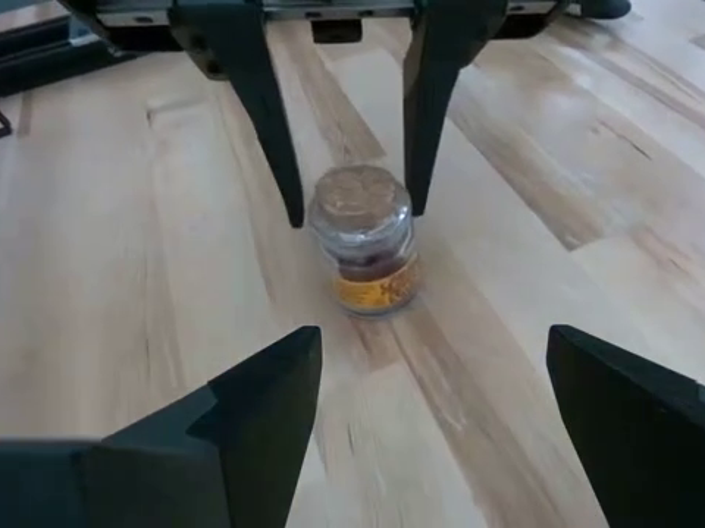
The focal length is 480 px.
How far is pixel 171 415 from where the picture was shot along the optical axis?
0.222 ft

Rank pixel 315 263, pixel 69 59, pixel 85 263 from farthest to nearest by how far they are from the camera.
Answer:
pixel 69 59
pixel 85 263
pixel 315 263

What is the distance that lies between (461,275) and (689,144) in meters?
0.152

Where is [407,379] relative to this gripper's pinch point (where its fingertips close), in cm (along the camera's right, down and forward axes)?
(0.2, 2.6, 8.1)

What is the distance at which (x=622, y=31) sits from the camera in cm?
31.9

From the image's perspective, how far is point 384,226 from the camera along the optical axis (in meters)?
0.174

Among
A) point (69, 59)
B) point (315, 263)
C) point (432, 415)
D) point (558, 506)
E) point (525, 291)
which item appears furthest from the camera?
point (69, 59)

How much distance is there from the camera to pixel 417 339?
0.654 ft

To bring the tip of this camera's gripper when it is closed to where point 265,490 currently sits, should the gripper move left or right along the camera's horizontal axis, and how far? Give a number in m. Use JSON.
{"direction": "left", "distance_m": 0.034}

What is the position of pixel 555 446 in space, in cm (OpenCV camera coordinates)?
(7.2, 6.5, 16.2)

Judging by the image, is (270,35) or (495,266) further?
(270,35)

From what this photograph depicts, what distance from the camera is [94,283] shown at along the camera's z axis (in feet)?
0.833

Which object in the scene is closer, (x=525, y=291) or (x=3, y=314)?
(x=525, y=291)

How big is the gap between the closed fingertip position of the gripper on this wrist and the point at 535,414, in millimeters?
86

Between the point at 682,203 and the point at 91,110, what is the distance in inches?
15.36

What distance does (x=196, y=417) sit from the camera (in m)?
0.067

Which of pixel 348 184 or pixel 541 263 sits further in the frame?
pixel 541 263

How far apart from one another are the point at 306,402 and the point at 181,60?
0.376 m

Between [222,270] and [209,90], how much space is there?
0.176 meters

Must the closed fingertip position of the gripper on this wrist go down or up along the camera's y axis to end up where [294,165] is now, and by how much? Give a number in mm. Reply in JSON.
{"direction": "up", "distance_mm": 56}

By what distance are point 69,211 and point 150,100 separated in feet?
0.371

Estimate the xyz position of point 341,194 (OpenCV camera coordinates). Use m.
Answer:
(-0.004, -0.026, 0.180)

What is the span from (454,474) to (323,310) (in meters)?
0.090

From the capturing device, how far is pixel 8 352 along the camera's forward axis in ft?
0.773

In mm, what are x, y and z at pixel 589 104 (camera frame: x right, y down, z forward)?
(144, -97, 276)

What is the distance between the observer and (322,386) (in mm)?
194

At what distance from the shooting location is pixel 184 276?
0.809ft
